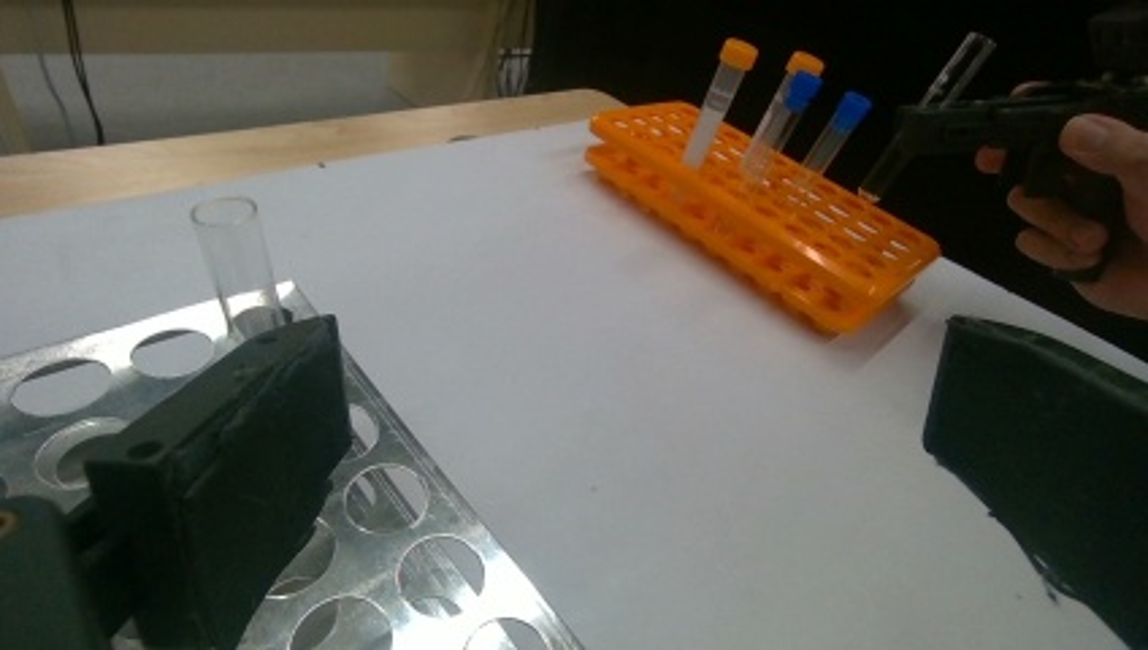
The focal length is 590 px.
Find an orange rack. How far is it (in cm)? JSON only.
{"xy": [819, 247], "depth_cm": 36.1}
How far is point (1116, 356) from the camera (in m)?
0.440
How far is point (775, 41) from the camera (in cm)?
110.4
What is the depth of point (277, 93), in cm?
193.5
